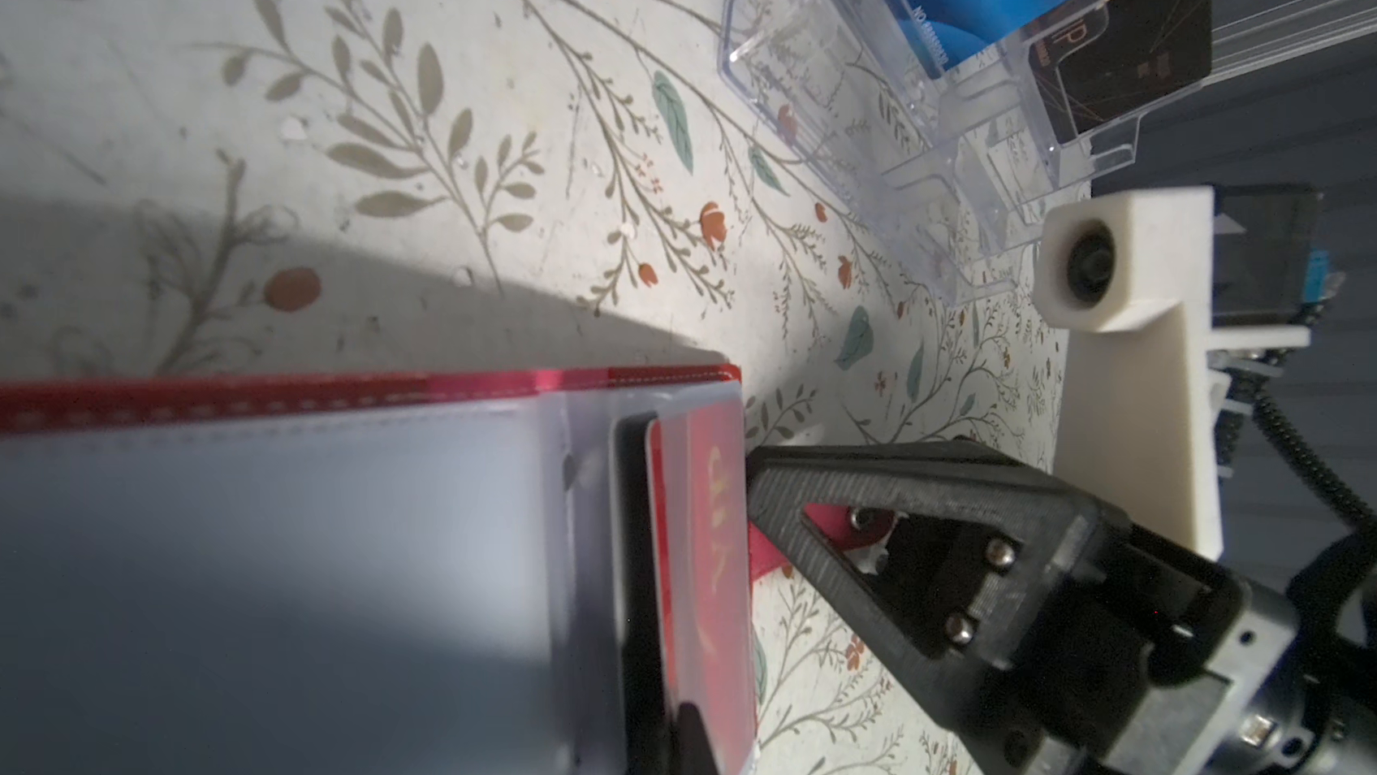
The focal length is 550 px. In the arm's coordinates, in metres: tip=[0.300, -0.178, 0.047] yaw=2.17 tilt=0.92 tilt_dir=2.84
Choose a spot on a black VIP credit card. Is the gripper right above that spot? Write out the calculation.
Black VIP credit card: at (1124, 55)
Where the gripper would land: (559, 679)
Error right in the picture ≈ 0.200 m
Error up in the picture ≈ 0.189 m
Picture right, in the arm's axes = (cos(yaw), sin(yaw)) = (cos(2.17), sin(2.17)) = (-0.564, 0.826)
Picture up, in the arm's axes = (-sin(yaw), cos(yaw)) = (-0.826, -0.564)
Move = error right × picture right + error up × picture up = 0.200 × (-0.564, 0.826) + 0.189 × (-0.826, -0.564) = (-0.269, 0.059) m
Goal = tip + move = (0.300, -0.178) + (-0.269, 0.059) = (0.031, -0.119) m
Length of the move = √((-0.269)² + 0.059²) = 0.275 m
Lined up (within 0.02 m)? 0.275 ≥ 0.02, so no
